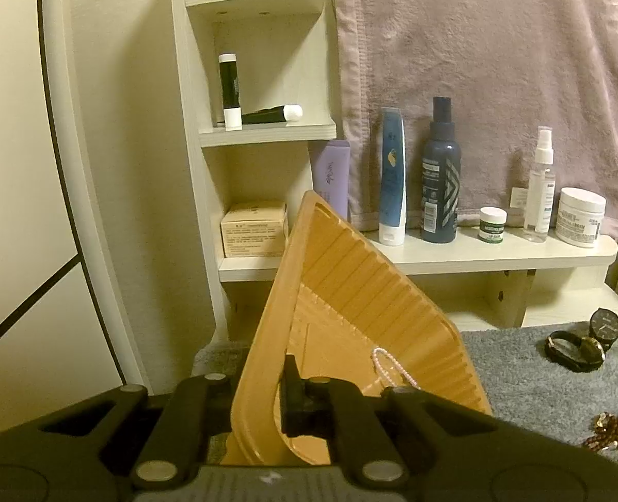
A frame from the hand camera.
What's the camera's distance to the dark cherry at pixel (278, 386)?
Dark cherry not found.

How far away from the viewer does the mauve towel at pixel (487, 69) sit?
35.5 centimeters.

The spot at (66, 279) and the spot at (129, 370): which of them is farther from the lens?
The spot at (129, 370).

depth from camera for the spot at (473, 17)
33.2 centimeters.

Point to a white shelf.
(513, 250)

